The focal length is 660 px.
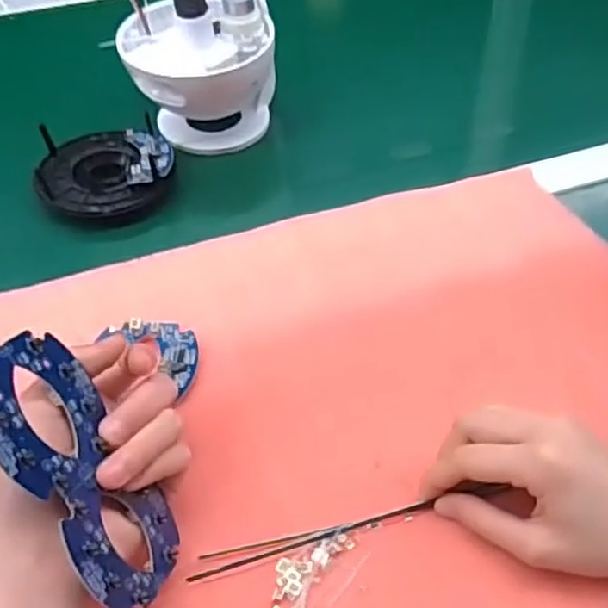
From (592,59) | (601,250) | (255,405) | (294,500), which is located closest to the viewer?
(294,500)

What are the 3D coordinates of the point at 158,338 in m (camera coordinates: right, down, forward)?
(-0.089, 0.023, 0.422)

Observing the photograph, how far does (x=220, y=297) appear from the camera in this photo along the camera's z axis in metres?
0.45

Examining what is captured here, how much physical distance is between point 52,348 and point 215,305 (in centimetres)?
15.3

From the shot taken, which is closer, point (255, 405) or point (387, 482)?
point (387, 482)

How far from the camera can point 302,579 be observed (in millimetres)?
315

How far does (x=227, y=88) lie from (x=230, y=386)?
0.26 meters

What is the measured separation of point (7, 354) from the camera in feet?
0.91

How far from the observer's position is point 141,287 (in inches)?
17.86

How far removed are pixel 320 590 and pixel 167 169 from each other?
34.5 centimetres

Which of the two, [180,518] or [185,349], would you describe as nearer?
[180,518]

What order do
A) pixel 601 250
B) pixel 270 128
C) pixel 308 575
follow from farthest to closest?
pixel 270 128 > pixel 601 250 > pixel 308 575

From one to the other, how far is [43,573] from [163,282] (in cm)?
22.1

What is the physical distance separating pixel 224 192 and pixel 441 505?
374 mm

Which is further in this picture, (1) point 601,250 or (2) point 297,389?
(1) point 601,250

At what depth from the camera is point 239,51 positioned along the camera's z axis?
1.838 ft

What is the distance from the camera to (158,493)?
12.64 inches

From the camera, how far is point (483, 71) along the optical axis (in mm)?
1090

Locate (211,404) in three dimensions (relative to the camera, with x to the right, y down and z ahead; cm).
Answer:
(-5.4, 6.0, 39.0)

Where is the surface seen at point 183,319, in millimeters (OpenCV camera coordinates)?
(-76, 13, 434)

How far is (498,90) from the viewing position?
42.82 inches

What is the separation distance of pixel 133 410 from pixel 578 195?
1.282 feet

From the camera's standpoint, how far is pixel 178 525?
334mm
